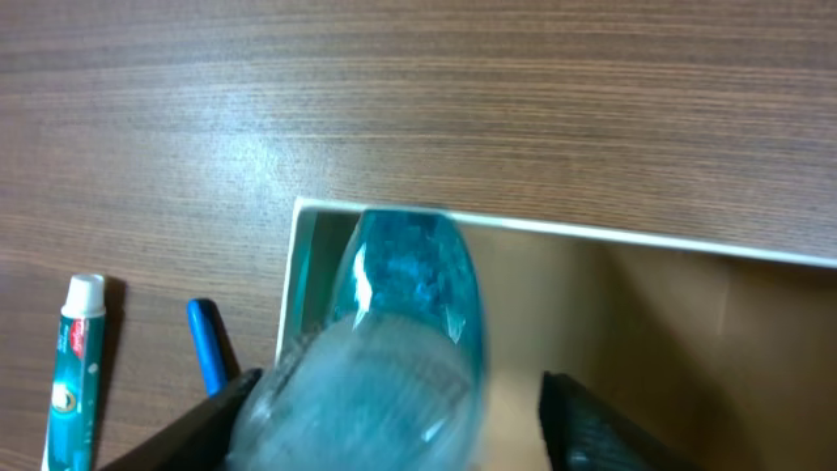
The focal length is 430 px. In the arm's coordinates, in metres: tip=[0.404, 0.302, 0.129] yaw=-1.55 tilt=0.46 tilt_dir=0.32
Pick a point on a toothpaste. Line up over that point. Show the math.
Toothpaste: at (68, 449)
Going straight down, the gripper lands at: (452, 300)
Gap right in the picture ≈ -0.238 m
Gap up in the picture ≈ -0.099 m
Picture right, in the arm's axes = (cos(yaw), sin(yaw)) = (cos(-1.55), sin(-1.55)) = (0.021, -1.000)
Picture up, in the arm's axes = (-sin(yaw), cos(yaw)) = (1.000, 0.021)
Move = gap right × picture right + gap up × picture up = -0.238 × (0.021, -1.000) + (-0.099) × (1.000, 0.021) = (-0.104, 0.236) m
Goal = tip + move = (0.404, 0.302) + (-0.104, 0.236) = (0.300, 0.538) m
Length of the move = √((-0.104)² + 0.236²) = 0.258 m
Lined up before the move (within 0.02 m)? 0.258 ≥ 0.02, so no
